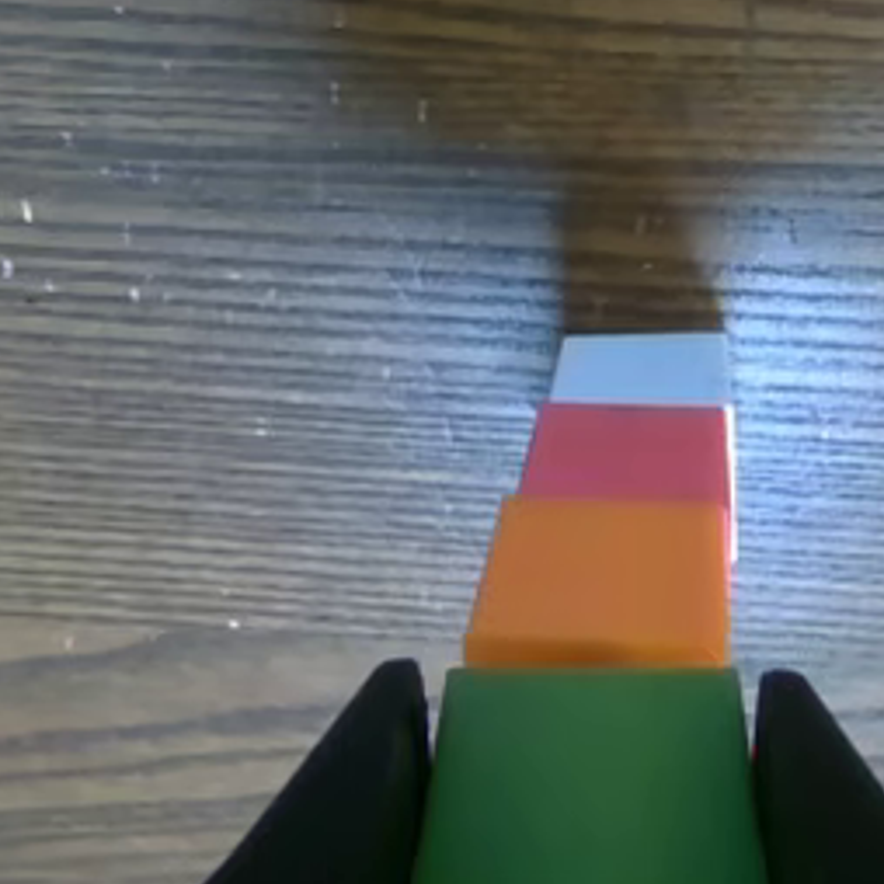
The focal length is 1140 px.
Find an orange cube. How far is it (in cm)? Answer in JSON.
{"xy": [600, 593], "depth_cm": 10.5}
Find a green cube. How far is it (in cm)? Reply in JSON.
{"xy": [586, 871], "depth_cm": 7.4}
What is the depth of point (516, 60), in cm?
16.2
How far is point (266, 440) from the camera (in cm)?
19.1
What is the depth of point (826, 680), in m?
0.204
